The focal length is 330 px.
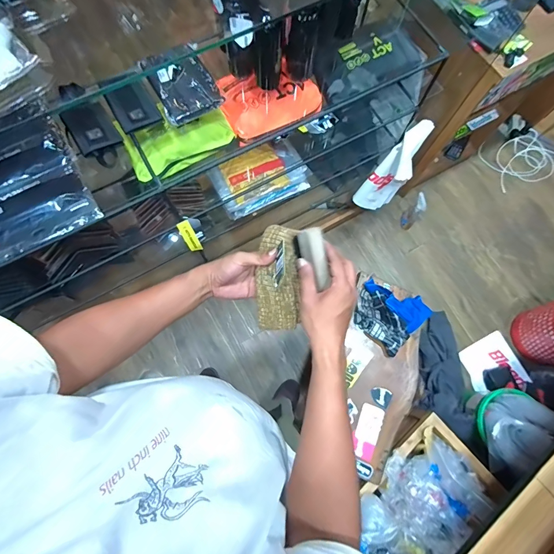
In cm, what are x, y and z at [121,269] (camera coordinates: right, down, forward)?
(-49.3, -2.3, 103.3)

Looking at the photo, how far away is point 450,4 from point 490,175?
3.404ft

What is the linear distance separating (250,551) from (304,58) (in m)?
0.909

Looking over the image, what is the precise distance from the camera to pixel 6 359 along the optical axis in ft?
1.072

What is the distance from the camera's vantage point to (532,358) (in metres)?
1.453

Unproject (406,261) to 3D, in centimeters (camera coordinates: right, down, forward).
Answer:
(64.0, -7.8, 161.1)

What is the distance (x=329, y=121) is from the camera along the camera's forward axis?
3.233 feet

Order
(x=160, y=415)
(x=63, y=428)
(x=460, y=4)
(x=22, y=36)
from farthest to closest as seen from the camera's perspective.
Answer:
(x=460, y=4)
(x=22, y=36)
(x=160, y=415)
(x=63, y=428)

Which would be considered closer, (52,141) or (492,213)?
(52,141)

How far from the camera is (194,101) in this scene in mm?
760

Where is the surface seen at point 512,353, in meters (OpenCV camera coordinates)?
(1.101, 0.356, 1.531)

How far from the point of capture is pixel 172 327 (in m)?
1.473

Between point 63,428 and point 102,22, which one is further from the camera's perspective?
point 102,22

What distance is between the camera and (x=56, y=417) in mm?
305

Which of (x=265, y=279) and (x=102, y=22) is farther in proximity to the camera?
(x=102, y=22)

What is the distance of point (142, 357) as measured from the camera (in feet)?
4.595

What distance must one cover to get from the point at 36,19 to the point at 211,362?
125.3 centimetres

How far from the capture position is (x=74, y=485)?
24.6cm

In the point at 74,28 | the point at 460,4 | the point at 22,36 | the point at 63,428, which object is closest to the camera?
the point at 63,428

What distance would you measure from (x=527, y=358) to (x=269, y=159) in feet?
4.770

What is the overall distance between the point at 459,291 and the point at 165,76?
151.3 cm

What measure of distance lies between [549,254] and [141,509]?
2051 mm

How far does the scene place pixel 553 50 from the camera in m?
1.005
